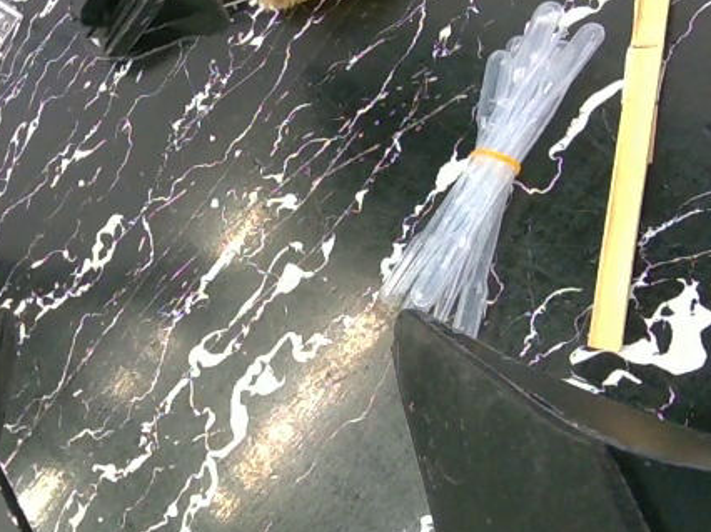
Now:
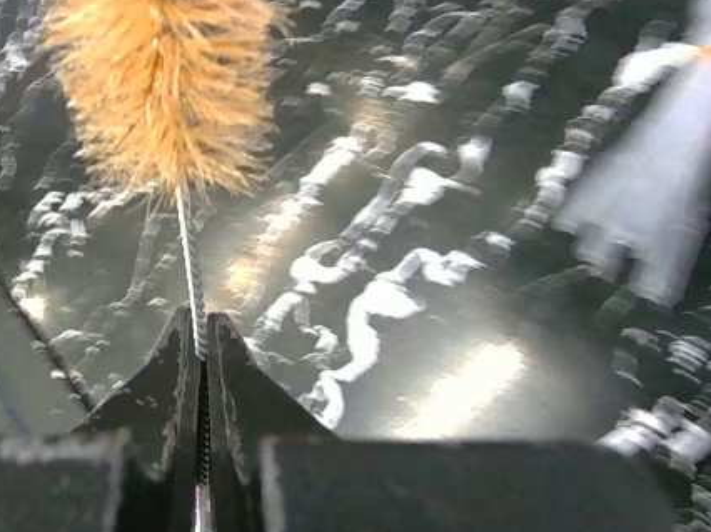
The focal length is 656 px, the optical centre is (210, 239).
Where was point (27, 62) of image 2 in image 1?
[4, 193]
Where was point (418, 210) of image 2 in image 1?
[289, 300]
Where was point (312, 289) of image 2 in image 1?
[204, 374]
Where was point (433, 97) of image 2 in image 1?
[301, 205]
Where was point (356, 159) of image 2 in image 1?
[243, 259]
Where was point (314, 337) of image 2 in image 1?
[203, 419]
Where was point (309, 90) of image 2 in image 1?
[211, 205]
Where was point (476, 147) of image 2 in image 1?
[333, 244]
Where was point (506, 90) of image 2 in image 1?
[355, 197]
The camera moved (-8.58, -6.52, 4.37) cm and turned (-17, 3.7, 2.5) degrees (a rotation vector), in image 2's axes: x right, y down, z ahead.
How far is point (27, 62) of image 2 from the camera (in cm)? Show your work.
Same point in image 1: (4, 193)
Lens distortion: small
Corrected for the turn = (4, 193) rotated by (17, -3.7, -2.5) degrees = (-66, -5)
Disparity in x = -66 - 27 = -93 px
Pixels from centre = -66 - 210 = -276 px
Depth = (focal length * move right - pixels from centre * move ahead) / disparity = (656 * (-8.58) - (-276) * 4.37) / (-93) = (-5628.48 - (-1206.12)) / (-93) = -4422.36 / (-93) = 47.6 cm
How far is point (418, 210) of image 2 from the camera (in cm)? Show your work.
Same point in image 1: (289, 300)
Lens distortion: small
Corrected for the turn = (289, 300) rotated by (17, -3.7, -2.5) degrees = (245, 101)
Disparity in x = 245 - 418 = -173 px
Pixels from centre = 245 - 210 = 35 px
Depth = (focal length * move right - pixels from centre * move ahead) / disparity = (656 * (-8.58) - 35 * 4.37) / (-173) = (-5628.48 - 152.95) / (-173) = -5781.43 / (-173) = 33.4 cm
